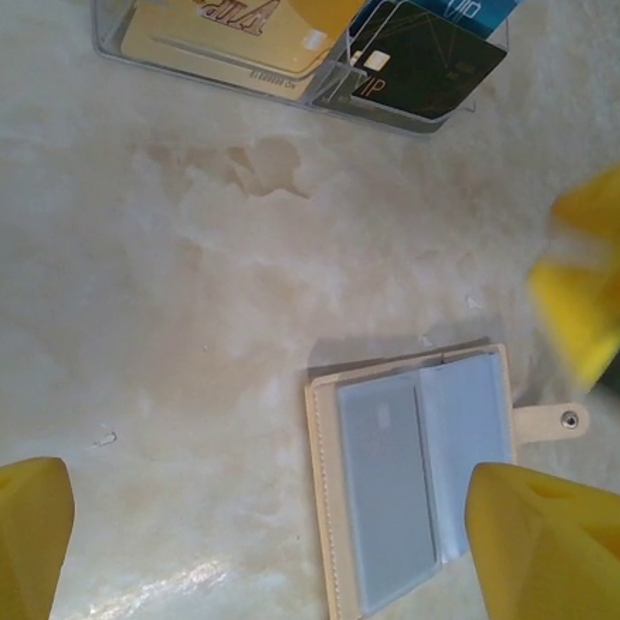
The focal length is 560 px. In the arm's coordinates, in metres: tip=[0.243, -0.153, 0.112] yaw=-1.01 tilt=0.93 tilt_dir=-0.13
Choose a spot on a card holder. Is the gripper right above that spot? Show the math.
Card holder: pixel (417, 486)
Spot straight below the gripper: (54, 447)
Gap right in the image ≈ 0.169 m
Gap up in the image ≈ -0.025 m
Image right, in the arm's axes = (cos(yaw), sin(yaw)) = (cos(-1.01), sin(-1.01)) = (0.532, -0.847)
Image up, in the arm's axes = (-sin(yaw), cos(yaw)) = (0.847, 0.532)
Move = gap right × image right + gap up × image up = 0.169 × (0.532, -0.847) + (-0.025) × (0.847, 0.532) = (0.069, -0.156) m
Target = tip + move = (0.243, -0.153) + (0.069, -0.156) = (0.312, -0.309) m
Length of the move = √(0.069² + (-0.156)²) = 0.171 m
Lined up (within 0.02 m)? 0.171 ≥ 0.02, so no
